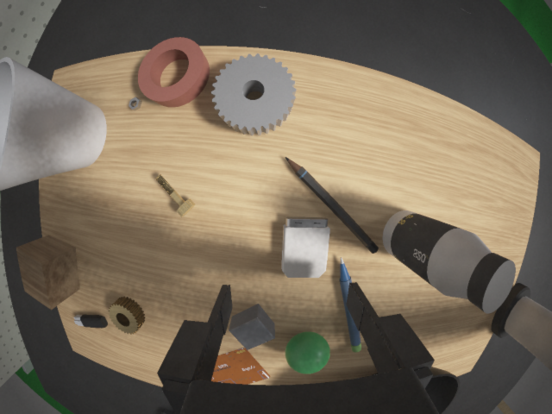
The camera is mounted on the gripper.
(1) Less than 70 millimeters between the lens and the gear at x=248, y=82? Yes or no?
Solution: no
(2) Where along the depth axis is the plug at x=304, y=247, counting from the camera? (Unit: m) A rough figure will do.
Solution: 0.17 meters
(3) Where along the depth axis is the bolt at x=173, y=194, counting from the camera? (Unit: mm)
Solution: 163 millimeters
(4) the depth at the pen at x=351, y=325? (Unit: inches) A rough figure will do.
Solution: 7 inches
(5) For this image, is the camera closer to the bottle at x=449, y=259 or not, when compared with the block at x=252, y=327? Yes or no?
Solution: yes
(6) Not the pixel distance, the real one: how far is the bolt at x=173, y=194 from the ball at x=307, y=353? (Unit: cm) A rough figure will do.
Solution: 16 centimeters
